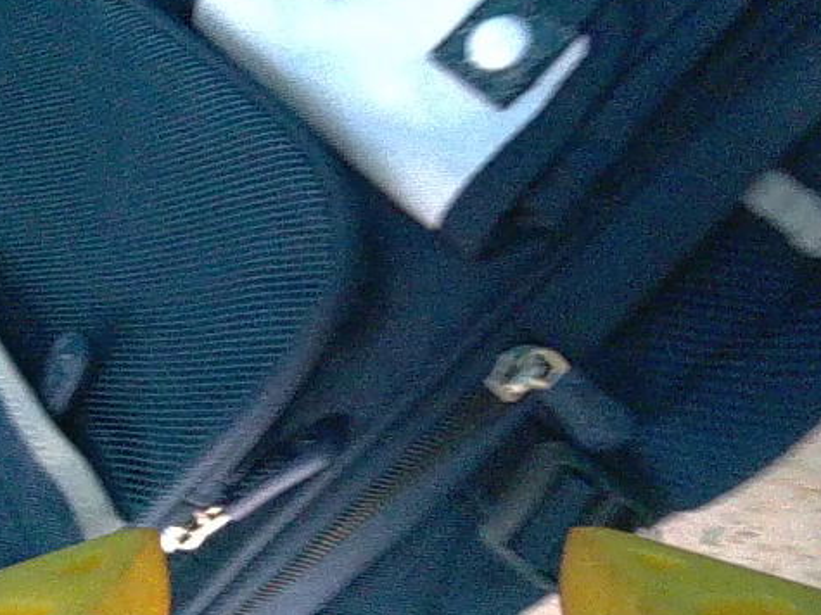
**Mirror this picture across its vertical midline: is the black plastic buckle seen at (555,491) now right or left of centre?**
left

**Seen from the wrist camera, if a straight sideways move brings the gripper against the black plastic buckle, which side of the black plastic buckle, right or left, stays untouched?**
right

